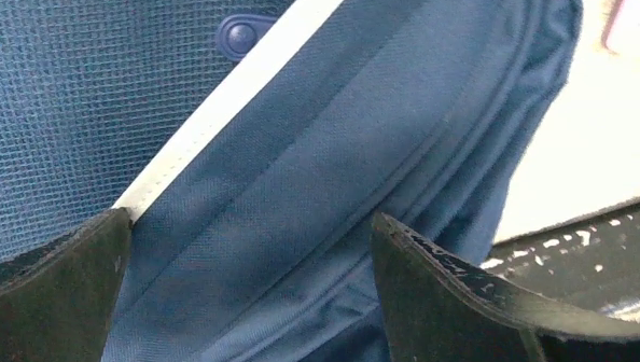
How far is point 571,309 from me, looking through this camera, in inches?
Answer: 3.3 inches
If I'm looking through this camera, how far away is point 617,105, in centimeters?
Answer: 27.6 centimeters
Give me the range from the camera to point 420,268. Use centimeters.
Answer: 10.6 centimeters
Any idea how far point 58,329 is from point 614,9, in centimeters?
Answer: 29.3 centimeters
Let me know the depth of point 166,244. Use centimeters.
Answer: 15.0 centimeters
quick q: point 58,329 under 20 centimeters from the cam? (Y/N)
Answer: Y
